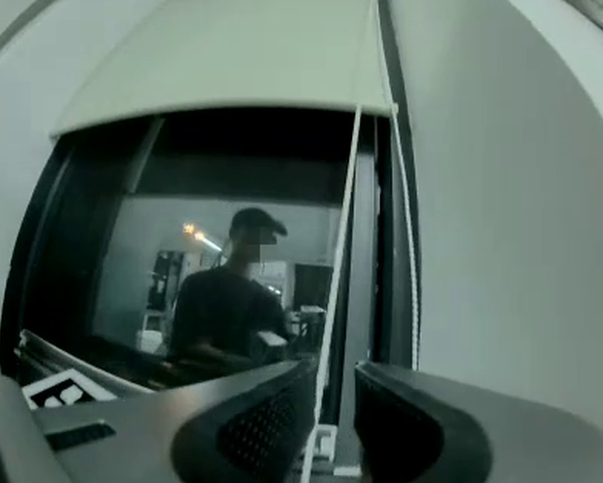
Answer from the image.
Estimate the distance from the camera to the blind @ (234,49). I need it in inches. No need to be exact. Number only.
15
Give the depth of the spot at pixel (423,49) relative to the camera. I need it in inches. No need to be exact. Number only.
10
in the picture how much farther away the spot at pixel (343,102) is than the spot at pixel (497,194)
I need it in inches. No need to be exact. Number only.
8
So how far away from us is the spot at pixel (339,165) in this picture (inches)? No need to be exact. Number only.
14
